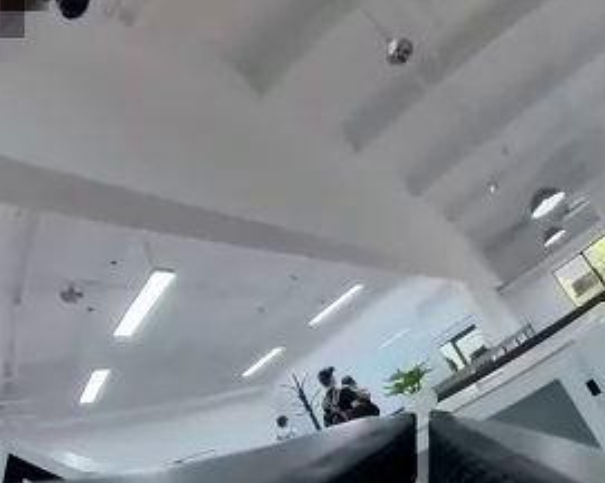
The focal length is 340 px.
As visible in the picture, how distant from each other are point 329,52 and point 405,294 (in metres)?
4.025

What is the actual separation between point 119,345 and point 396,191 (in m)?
3.946

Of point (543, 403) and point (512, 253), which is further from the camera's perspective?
point (512, 253)

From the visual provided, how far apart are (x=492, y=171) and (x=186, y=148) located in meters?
4.075

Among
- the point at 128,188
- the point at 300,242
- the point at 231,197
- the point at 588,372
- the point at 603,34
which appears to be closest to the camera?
the point at 588,372

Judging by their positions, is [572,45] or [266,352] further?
[266,352]

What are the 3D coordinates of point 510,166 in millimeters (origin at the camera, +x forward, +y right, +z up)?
(4191, 2941, 1147)

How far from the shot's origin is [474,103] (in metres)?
3.318

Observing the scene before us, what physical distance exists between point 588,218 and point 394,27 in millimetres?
4954

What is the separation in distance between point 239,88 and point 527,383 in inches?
106.94

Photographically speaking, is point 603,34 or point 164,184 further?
point 603,34

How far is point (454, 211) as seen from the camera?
15.371 ft

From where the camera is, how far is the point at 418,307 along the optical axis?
5255 millimetres

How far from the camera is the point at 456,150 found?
3865 millimetres

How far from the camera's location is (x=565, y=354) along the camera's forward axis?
315mm

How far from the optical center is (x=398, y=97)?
3.127 metres

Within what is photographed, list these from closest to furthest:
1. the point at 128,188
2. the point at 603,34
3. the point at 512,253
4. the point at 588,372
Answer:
the point at 588,372
the point at 128,188
the point at 603,34
the point at 512,253

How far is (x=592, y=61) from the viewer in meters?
2.915

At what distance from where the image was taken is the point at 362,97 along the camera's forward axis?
3057 millimetres

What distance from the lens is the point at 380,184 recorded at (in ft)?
12.458

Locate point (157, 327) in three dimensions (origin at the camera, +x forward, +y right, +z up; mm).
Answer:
(4298, -1841, -1034)

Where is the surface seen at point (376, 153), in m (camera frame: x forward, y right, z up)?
(3.644, 0.779, 0.989)

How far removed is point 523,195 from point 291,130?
402.3cm
